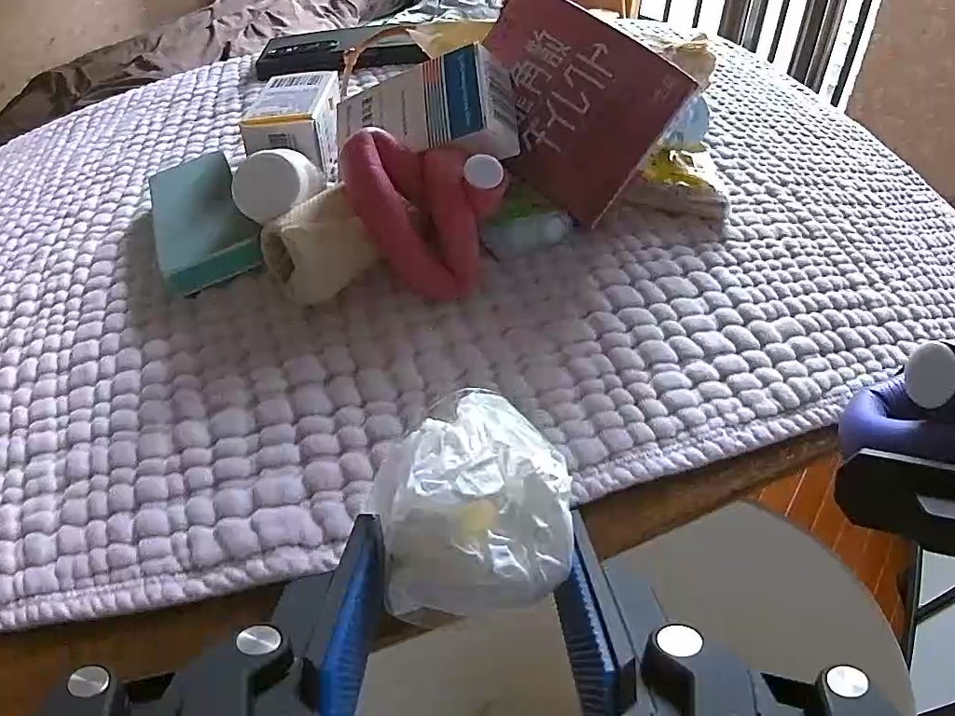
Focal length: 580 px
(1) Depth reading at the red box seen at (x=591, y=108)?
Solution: 8.0 inches
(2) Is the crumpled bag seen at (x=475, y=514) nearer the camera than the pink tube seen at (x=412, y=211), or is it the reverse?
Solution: the crumpled bag
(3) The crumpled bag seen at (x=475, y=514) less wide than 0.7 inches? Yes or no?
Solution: no
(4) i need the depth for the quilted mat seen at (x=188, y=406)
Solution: 6.9 inches
